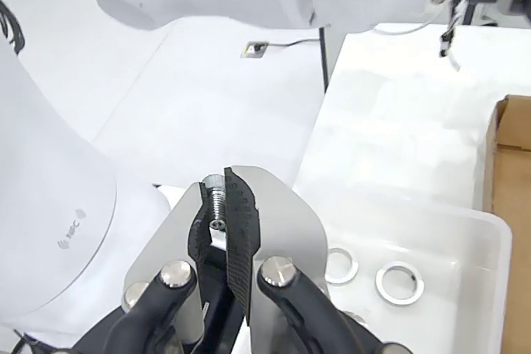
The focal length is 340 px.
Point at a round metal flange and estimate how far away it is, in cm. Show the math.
Pixel: (407, 268)
Edges: (384, 299), (415, 268)
Apparent span = √((415 - 384)² + (299 - 268)²) = 44 px
Actual span ≈ 5.0 cm
Distance = focal length · actual span / apparent span = 340 · 5.0 / 44 = 38.6 cm
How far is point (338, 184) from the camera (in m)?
0.36
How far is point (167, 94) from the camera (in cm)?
169.1
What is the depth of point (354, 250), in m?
0.41
